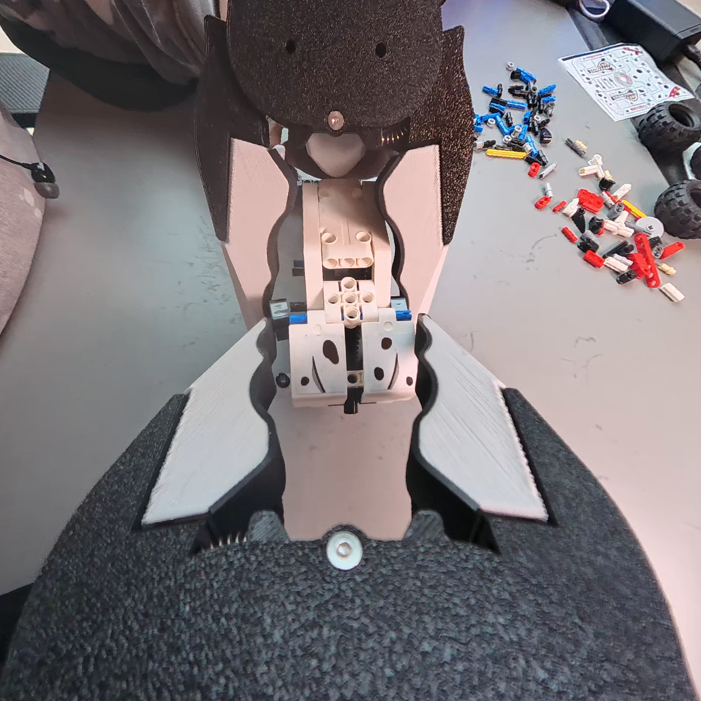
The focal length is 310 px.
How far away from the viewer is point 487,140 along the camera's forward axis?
299 mm

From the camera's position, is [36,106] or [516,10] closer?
[36,106]

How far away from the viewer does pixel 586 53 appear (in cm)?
37.6

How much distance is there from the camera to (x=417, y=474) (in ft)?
0.24

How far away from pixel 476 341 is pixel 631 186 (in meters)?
0.26

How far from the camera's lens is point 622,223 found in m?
0.28

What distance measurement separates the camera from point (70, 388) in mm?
187

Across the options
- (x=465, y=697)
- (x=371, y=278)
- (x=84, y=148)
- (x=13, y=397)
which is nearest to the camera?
(x=465, y=697)

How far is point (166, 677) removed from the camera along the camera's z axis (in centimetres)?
3.9

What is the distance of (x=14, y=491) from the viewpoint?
167 millimetres

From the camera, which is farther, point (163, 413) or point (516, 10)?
point (516, 10)

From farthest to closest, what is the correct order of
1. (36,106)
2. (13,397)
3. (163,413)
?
(36,106) → (13,397) → (163,413)

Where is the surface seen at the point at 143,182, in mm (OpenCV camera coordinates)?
(-162, -132, 242)

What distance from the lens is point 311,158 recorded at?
148mm

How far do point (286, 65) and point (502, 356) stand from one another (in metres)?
0.21

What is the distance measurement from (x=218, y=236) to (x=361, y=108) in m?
0.08

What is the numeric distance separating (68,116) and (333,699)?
0.39m

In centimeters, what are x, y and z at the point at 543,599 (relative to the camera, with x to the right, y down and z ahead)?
(2.9, 3.7, 4.7)

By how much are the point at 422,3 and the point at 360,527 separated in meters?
0.23

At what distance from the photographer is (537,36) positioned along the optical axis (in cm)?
38.2

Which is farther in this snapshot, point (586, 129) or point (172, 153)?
point (586, 129)

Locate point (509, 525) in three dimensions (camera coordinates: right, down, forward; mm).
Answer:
(30, 33, 60)
